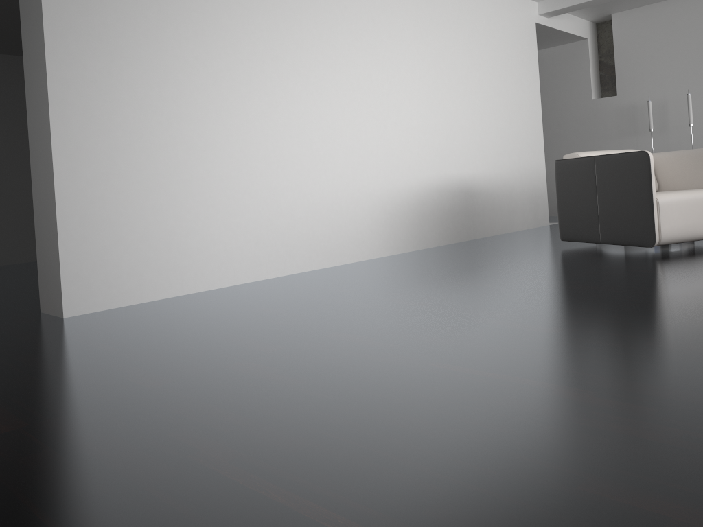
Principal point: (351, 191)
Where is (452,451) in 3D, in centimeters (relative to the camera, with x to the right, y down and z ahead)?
(20, 52, 121)

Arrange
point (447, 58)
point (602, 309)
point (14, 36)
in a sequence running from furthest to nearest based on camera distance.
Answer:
1. point (14, 36)
2. point (447, 58)
3. point (602, 309)

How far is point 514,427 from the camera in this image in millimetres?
1304

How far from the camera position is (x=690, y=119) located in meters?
6.66

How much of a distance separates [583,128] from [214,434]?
738 cm

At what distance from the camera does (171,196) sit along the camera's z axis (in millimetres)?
3464

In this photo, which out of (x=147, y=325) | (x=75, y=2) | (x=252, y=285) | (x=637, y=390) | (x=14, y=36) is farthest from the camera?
(x=14, y=36)

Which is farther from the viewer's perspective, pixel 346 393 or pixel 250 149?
pixel 250 149

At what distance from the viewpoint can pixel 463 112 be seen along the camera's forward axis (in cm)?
563

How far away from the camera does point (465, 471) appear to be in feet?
3.69

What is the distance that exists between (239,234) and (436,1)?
2933 millimetres

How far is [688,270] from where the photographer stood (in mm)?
3153

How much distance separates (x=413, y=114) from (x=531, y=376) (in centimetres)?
364

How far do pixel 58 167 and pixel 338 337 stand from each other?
1765mm

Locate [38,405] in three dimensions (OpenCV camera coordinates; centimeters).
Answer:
(-87, 60, 168)

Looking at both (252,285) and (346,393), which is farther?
(252,285)

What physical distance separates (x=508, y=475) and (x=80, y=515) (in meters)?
0.76

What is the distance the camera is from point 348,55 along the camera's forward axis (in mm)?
4563

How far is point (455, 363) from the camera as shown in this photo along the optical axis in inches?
70.9

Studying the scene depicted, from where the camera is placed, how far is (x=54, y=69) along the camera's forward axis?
9.98 feet

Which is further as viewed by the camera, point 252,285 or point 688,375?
point 252,285

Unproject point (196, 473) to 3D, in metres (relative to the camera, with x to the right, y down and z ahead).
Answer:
(-0.31, 0.56, 1.19)

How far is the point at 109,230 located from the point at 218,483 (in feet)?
7.63
